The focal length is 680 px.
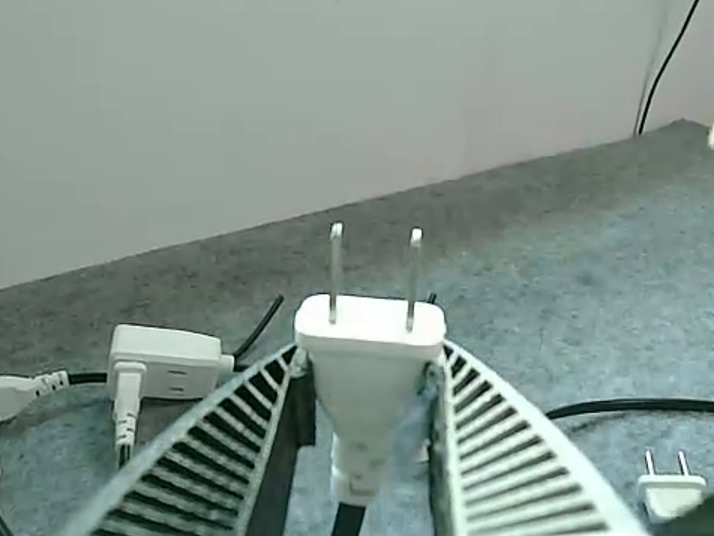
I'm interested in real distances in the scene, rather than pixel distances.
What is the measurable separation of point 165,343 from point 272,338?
78 millimetres

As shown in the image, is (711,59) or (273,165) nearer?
(273,165)

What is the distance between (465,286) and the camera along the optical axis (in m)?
0.436

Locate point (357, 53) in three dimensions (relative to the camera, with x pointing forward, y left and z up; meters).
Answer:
(0.458, -0.001, 0.146)

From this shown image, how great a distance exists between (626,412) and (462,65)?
28.7 centimetres

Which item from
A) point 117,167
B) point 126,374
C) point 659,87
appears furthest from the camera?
point 659,87

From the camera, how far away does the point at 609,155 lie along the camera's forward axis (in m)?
0.657

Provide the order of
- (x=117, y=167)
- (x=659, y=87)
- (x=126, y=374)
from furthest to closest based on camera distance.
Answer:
(x=659, y=87), (x=117, y=167), (x=126, y=374)

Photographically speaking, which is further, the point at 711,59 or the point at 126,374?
the point at 711,59

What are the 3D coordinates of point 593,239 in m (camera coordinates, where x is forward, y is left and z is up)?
(0.502, -0.176, 0.021)

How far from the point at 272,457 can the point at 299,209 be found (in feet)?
1.318

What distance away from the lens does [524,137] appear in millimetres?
564

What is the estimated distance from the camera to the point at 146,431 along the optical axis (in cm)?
30.9

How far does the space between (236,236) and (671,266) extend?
0.306 meters

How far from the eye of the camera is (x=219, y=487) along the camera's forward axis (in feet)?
0.305

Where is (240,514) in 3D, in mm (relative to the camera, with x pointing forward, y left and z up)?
(89, 15, -32)

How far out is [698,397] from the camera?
336mm

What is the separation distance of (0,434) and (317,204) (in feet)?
0.856

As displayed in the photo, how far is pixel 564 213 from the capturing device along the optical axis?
0.540m

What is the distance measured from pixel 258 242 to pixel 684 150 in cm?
44.9

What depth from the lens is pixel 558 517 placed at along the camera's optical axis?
8.4 cm

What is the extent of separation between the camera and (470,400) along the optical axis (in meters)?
0.108
